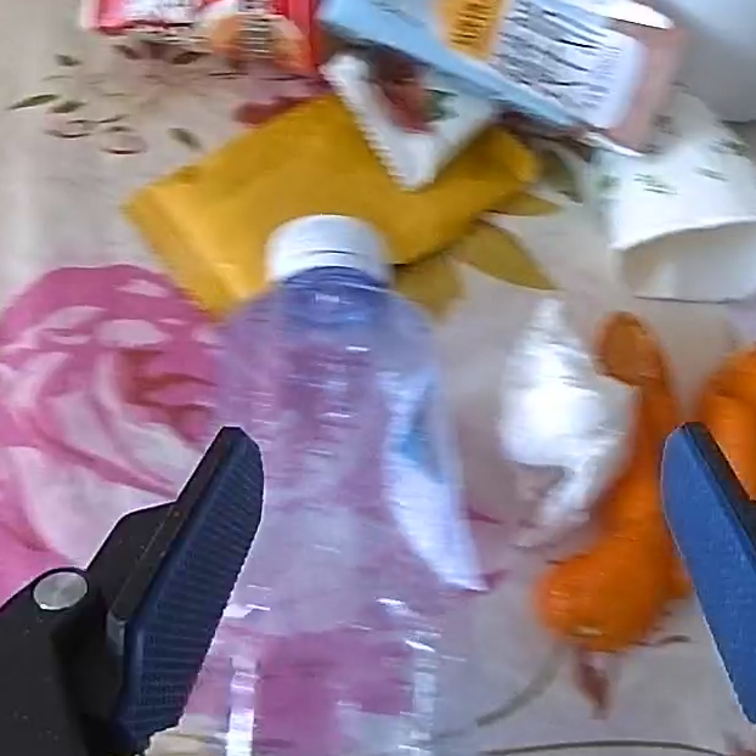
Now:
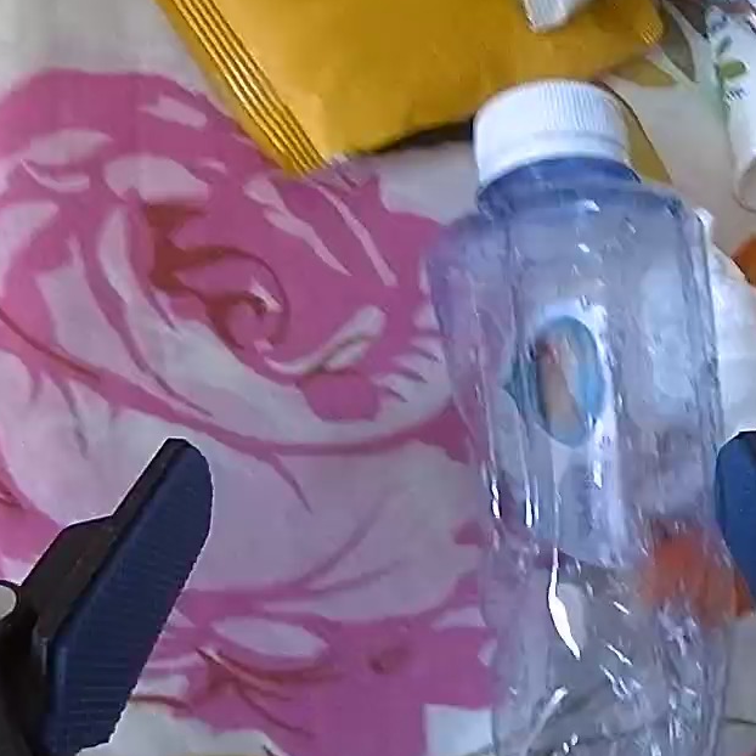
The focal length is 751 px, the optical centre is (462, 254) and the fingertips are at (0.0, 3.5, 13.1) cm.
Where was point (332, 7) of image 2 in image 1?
[242, 201]
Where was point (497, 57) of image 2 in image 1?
[378, 216]
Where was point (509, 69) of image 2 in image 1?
[389, 224]
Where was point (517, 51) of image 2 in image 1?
[393, 209]
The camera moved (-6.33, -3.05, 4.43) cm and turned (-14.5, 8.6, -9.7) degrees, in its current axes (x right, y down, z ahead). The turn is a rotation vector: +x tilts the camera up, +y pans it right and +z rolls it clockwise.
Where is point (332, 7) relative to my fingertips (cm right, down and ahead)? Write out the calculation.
Match in image 1: (242, 201)
Lens distortion: small
Without the rotation = (242, 201) rotated by (14.5, -8.6, 9.7) degrees = (126, -59)
Parallax in x = 126 - 332 = -206 px
Pixels from centre = 126 - 462 = -336 px
Depth = (focal length * move right - pixels from centre * move ahead) / parallax = (751 * (-6.33) - (-336) * 4.43) / (-206) = (-4753.83 - (-1488.48)) / (-206) = -3265.35 / (-206) = 15.9 cm
Right of the camera ~ -2.9 cm
Down from the camera ~ -5.4 cm
From the fingertips = (right, down, depth) - fingertips = (-2.9, -5.4, 15.9) - (0.0, 3.5, 13.1) = (-2.9, -8.9, 2.8) cm
Would the fingertips close on that exact spot? no
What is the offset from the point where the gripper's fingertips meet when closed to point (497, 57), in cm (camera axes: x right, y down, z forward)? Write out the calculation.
Match in image 1: (378, 216)
Lens distortion: small
Without the rotation = (378, 216) rotated by (14.5, -8.6, 9.7) degrees = (279, -10)
Parallax in x = 279 - 497 = -218 px
Pixels from centre = 279 - 462 = -183 px
Depth = (focal length * move right - pixels from centre * move ahead) / parallax = (751 * (-6.33) - (-183) * 4.43) / (-218) = (-4753.83 - (-810.69)) / (-218) = -3943.14 / (-218) = 18.1 cm
Right of the camera ~ 0.9 cm
Down from the camera ~ -4.9 cm
From the fingertips = (right, down, depth) - fingertips = (0.9, -4.9, 18.1) - (0.0, 3.5, 13.1) = (0.9, -8.4, 5.0) cm
Would the fingertips close on that exact spot? no
